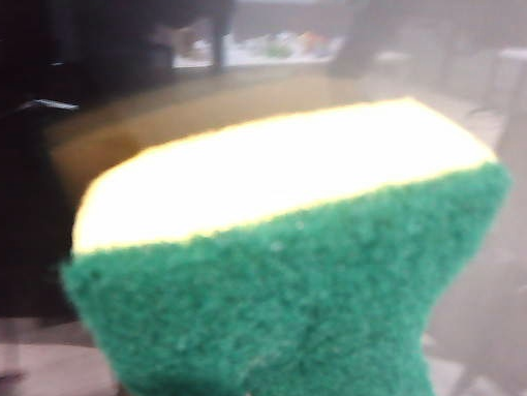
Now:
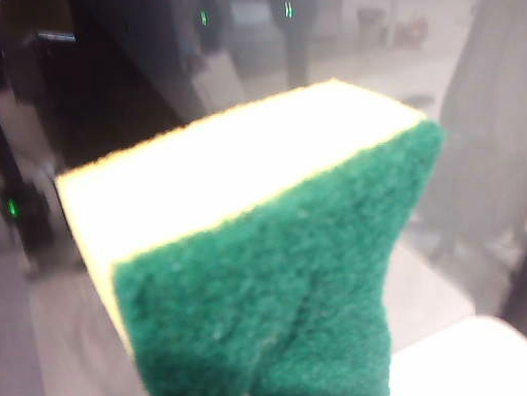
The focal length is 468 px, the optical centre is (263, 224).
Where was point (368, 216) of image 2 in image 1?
moved
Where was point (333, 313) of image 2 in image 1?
moved
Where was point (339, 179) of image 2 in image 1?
moved
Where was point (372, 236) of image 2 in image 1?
moved
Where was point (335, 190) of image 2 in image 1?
moved
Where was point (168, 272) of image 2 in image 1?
moved
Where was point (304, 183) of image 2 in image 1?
moved
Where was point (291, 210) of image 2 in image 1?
moved
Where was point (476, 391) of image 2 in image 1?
out of view
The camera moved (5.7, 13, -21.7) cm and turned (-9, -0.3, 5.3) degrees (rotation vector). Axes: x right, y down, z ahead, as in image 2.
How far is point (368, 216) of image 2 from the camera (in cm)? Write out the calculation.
Match in image 1: it moved, so can't triangulate
Depth ~ 8.8 cm
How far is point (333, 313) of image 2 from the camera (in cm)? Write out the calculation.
Match in image 1: it moved, so can't triangulate
Depth ~ 9.8 cm
